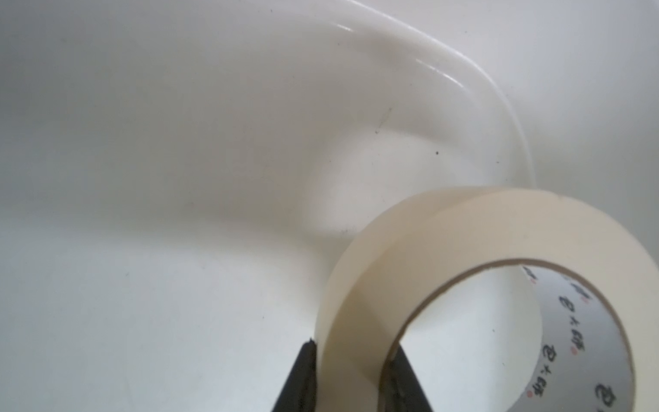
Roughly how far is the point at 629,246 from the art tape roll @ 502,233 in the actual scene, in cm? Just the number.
4.3
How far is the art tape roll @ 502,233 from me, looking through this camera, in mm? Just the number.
79
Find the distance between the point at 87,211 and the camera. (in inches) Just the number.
5.2
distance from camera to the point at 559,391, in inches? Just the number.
4.1
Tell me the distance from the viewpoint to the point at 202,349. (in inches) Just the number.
5.7
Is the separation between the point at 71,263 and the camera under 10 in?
Yep
